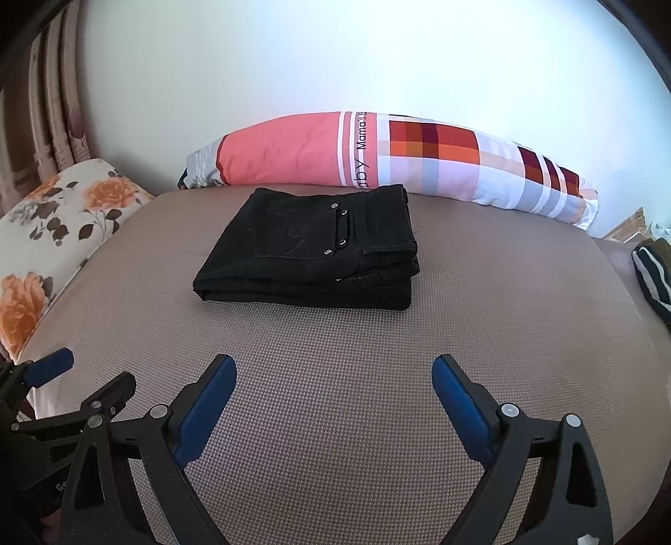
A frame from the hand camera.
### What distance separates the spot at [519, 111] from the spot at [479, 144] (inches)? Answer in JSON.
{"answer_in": 6.7}

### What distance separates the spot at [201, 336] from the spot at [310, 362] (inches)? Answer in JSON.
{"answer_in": 5.0}

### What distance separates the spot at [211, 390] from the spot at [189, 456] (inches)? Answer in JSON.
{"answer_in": 1.2}

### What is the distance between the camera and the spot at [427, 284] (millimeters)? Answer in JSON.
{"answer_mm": 301}

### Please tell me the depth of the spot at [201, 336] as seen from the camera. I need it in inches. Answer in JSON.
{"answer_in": 10.0}

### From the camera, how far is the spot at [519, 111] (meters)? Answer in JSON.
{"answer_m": 0.350}

